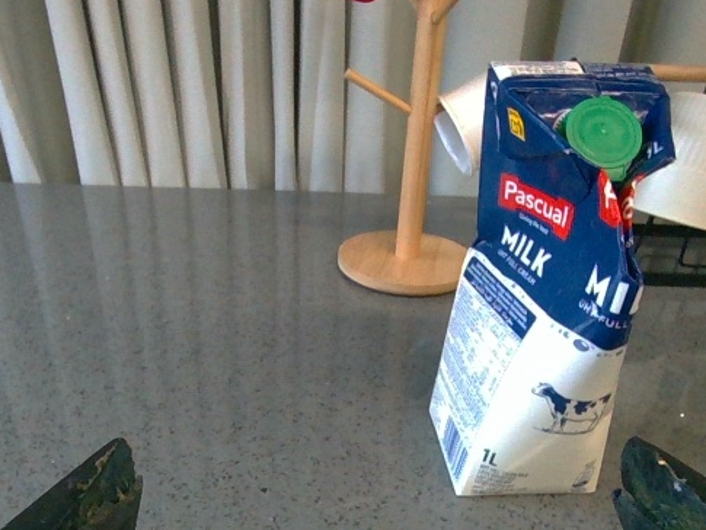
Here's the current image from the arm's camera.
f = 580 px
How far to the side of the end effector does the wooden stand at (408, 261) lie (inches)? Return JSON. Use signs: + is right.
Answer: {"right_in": 3.0}
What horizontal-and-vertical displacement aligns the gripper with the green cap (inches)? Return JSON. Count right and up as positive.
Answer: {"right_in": 4.0, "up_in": 0.9}
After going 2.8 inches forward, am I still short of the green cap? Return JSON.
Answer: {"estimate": true}
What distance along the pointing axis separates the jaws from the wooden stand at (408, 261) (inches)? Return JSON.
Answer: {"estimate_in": 16.3}
